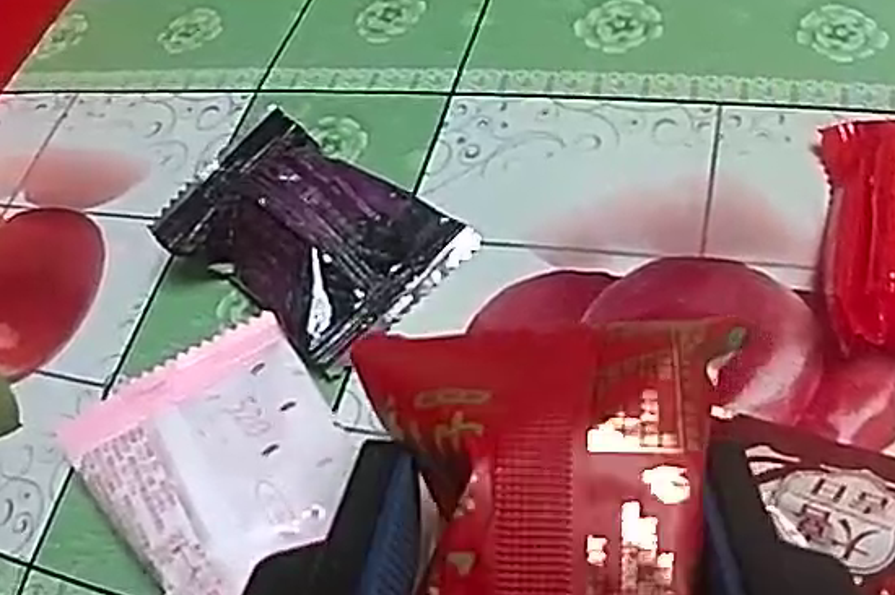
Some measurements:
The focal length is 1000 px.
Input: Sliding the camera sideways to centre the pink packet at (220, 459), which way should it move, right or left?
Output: Left.
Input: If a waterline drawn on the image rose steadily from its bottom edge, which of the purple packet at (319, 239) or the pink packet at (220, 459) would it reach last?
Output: The purple packet.
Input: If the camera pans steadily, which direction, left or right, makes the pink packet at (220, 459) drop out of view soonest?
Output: Right.
